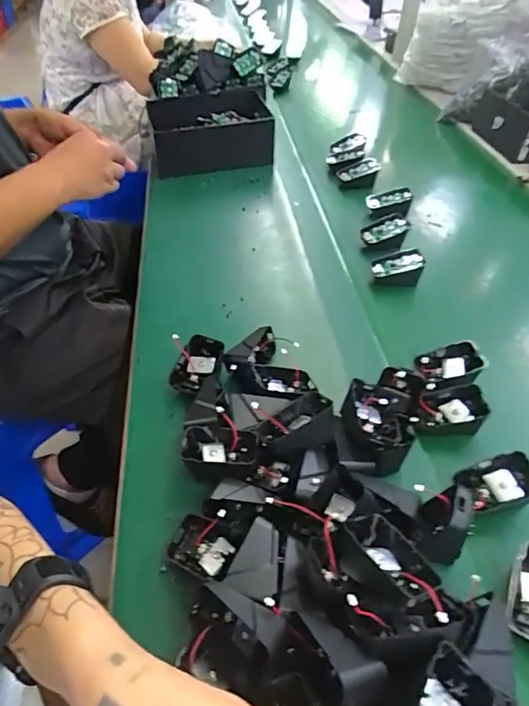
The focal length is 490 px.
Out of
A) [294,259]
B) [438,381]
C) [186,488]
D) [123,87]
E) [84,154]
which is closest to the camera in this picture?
[186,488]

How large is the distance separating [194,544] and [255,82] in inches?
38.45

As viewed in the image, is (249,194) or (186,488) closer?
(186,488)

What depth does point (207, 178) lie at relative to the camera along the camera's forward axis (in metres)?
0.94

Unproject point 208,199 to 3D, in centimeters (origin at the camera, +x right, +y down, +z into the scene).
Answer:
(-10.5, -28.2, 90.9)

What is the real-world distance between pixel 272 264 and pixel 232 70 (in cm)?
56.3

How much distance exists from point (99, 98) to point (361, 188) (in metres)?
0.79

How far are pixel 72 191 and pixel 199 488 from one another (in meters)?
0.40

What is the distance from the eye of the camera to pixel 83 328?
65.5 cm

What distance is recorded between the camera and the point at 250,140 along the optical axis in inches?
37.46

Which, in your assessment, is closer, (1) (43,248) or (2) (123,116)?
(1) (43,248)

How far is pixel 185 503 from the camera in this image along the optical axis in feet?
1.51

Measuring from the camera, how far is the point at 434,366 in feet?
1.93

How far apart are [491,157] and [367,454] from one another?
36.78 inches

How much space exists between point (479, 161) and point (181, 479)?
1.06 meters

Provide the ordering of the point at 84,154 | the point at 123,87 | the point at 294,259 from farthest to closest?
1. the point at 123,87
2. the point at 294,259
3. the point at 84,154

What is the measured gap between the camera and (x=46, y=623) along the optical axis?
25.4cm

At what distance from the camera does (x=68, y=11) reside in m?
1.20

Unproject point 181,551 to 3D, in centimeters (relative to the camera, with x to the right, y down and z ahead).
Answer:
(-7.0, 16.6, 40.5)

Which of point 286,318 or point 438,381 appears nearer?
point 438,381

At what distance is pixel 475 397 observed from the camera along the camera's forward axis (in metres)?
0.53

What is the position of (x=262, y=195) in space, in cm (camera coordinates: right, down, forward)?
(-0.6, -27.9, 88.5)

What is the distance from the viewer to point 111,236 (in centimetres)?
90.2
